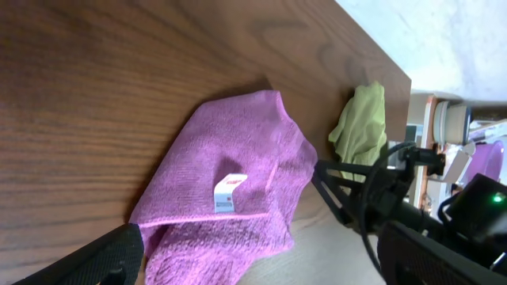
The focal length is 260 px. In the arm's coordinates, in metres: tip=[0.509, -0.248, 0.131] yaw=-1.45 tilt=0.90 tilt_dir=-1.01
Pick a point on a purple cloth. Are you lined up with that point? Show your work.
Purple cloth: at (240, 138)
Spot straight below the gripper: (112, 173)
Error right in the image ≈ 0.086 m
Error up in the image ≈ 0.024 m
Image right, in the arm's axes = (cos(yaw), sin(yaw)) = (cos(-1.45), sin(-1.45)) = (0.121, -0.993)
Image up, in the arm's axes = (-sin(yaw), cos(yaw)) = (0.993, 0.121)
Move = error right × image right + error up × image up = 0.086 × (0.121, -0.993) + 0.024 × (0.993, 0.121) = (0.034, -0.082) m
Target = tip + move = (0.509, -0.248) + (0.034, -0.082) = (0.543, -0.330) m
Distance to move = √(0.034² + (-0.082)²) = 0.089 m
Lined up (within 0.02 m)? 0.089 ≥ 0.02, so no
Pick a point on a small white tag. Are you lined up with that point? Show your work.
Small white tag: at (226, 186)
Spot straight below the gripper: (112, 173)
Error right in the image ≈ 0.068 m
Error up in the image ≈ -0.014 m
Image right, in the arm's axes = (cos(yaw), sin(yaw)) = (cos(-1.45), sin(-1.45)) = (0.121, -0.993)
Image up, in the arm's axes = (-sin(yaw), cos(yaw)) = (0.993, 0.121)
Move = error right × image right + error up × image up = 0.068 × (0.121, -0.993) + (-0.014) × (0.993, 0.121) = (-0.006, -0.069) m
Target = tip + move = (0.509, -0.248) + (-0.006, -0.069) = (0.503, -0.317) m
Distance to move = √((-0.006)² + (-0.069)²) = 0.069 m
Lined up (within 0.02 m)? 0.069 ≥ 0.02, so no
